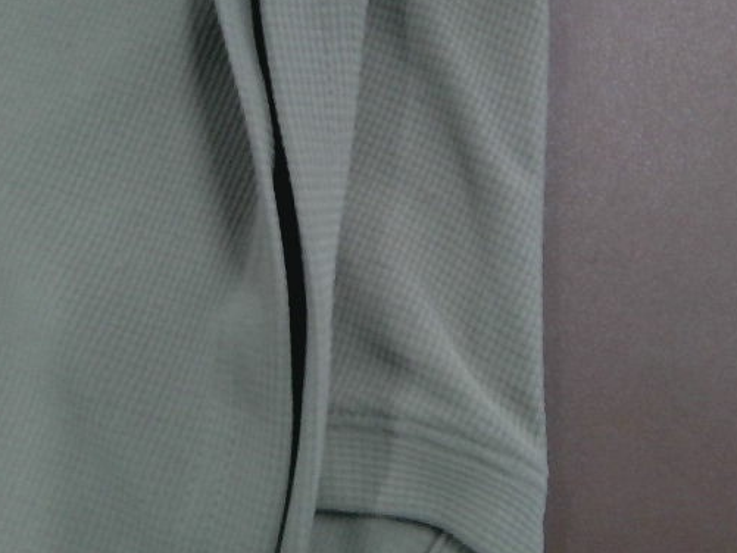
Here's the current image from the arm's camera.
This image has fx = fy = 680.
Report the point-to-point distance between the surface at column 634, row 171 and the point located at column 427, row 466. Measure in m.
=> 0.09m
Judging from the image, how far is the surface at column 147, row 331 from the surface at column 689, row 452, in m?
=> 0.14m
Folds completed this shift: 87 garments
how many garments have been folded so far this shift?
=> 87 garments have been folded this shift.
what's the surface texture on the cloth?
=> Fine waffle-like grid texture.
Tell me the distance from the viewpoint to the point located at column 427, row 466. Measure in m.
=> 0.17m
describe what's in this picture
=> A close-up of a pale grey-green textured fabric item, possibly a garment, with folds and a hem-like band, next to a plain mauve-grey surface.
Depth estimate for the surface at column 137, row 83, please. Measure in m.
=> 0.18m
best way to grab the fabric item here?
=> Pinch a fold gently and lift slowly.
